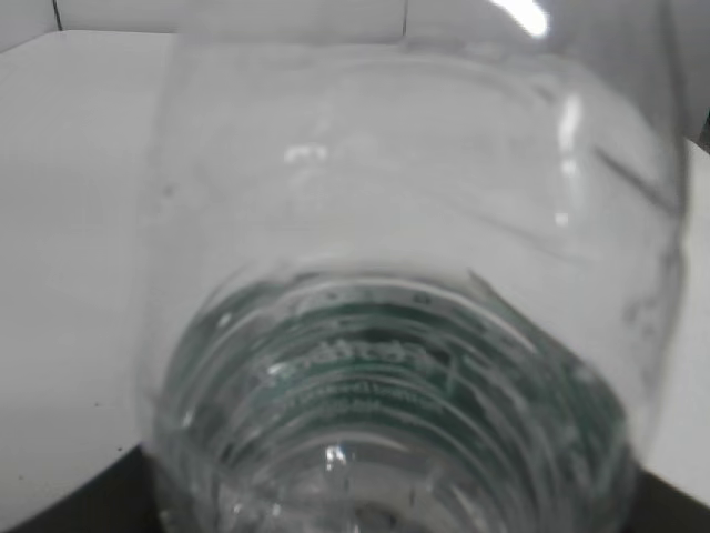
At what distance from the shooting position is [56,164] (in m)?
0.33

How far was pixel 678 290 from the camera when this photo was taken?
250 mm

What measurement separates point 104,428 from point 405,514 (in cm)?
13.7

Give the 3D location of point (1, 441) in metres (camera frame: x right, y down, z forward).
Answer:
(-0.107, 0.058, 0.166)

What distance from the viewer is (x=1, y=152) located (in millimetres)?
344

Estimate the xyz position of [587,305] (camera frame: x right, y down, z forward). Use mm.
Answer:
(101, 25, 238)

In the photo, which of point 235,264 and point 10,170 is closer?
point 235,264

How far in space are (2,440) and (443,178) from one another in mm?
253

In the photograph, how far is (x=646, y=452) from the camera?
173 millimetres

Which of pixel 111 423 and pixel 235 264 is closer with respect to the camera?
pixel 111 423

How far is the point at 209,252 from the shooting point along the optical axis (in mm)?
263

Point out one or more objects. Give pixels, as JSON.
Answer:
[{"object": "bottle", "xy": [411, 277]}]

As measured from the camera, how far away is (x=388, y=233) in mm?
283

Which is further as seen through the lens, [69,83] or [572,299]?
[69,83]

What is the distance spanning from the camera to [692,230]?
29.7cm

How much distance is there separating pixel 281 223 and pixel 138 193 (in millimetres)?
86

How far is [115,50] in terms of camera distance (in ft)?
1.87

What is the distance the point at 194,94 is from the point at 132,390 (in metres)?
0.32
